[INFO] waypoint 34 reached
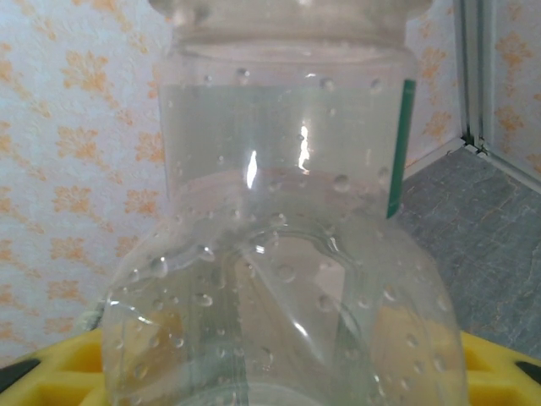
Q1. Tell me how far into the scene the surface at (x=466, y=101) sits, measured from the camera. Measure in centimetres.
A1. about 57.1 cm

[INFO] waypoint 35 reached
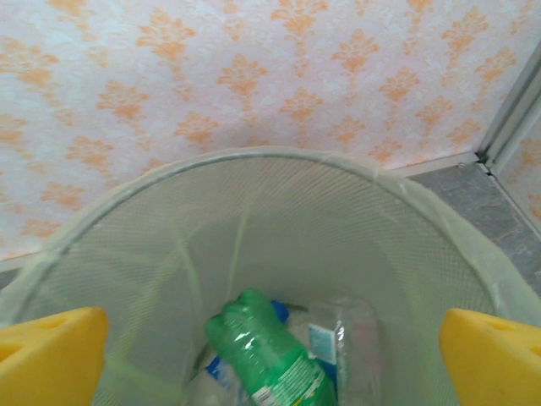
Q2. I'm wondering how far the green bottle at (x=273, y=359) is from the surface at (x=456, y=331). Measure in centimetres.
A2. about 20.1 cm

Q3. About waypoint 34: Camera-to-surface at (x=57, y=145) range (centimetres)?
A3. about 42.5 cm

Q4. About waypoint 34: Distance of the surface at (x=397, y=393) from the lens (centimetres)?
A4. about 6.4 cm

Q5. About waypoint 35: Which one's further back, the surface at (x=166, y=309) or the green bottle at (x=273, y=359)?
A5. the surface at (x=166, y=309)

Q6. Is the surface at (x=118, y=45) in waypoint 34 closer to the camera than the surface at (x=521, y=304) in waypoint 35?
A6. no

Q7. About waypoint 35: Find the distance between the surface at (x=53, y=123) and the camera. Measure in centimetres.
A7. about 38.7 cm

